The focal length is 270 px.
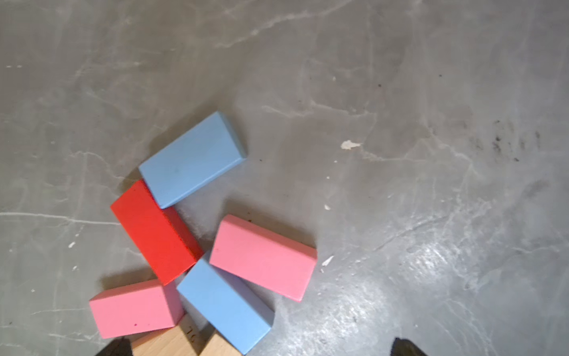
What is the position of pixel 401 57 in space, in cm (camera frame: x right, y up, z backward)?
(6.1, 5.9, -15.8)

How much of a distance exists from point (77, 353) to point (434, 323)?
26.7 cm

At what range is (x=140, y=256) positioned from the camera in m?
0.18

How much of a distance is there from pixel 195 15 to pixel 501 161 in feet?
0.62

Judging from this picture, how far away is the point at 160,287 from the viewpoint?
166 mm

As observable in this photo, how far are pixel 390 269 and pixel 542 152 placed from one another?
95 millimetres

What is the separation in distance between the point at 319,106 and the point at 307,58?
1.01 inches

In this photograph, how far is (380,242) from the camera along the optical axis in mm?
166

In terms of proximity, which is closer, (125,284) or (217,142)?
(217,142)

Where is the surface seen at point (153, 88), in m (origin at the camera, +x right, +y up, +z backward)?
(-0.085, 0.054, -0.170)

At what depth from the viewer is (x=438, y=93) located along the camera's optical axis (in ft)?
0.52

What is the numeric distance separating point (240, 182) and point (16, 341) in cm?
24.2

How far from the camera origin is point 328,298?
0.17 meters

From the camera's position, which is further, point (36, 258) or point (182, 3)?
point (36, 258)

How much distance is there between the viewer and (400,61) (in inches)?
6.22

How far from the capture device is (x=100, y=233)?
0.601ft

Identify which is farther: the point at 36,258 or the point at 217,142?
the point at 36,258

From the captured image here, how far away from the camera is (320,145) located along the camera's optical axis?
16.4cm

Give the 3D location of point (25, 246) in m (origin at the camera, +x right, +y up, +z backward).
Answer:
(-0.207, -0.051, -0.190)

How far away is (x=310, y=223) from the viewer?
169mm

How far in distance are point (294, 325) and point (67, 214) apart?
7.18 inches
